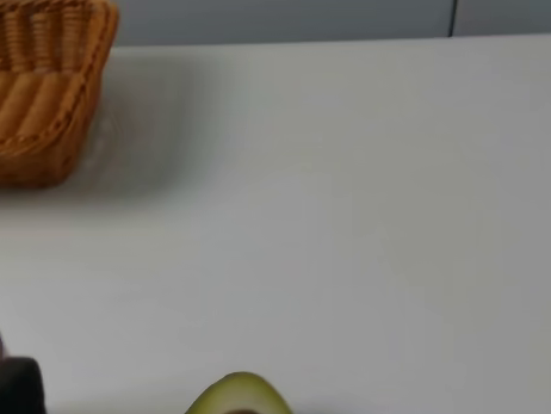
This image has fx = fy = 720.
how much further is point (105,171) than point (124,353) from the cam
0.113 m
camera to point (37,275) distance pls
0.506 m
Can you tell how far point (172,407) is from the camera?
0.433 m
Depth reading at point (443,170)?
0.555 m
